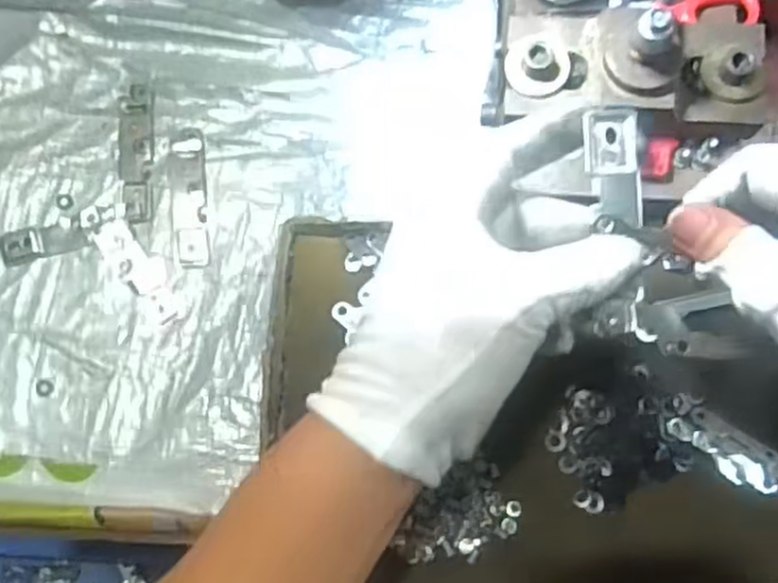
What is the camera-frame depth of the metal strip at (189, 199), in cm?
47.1
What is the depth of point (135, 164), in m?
0.469
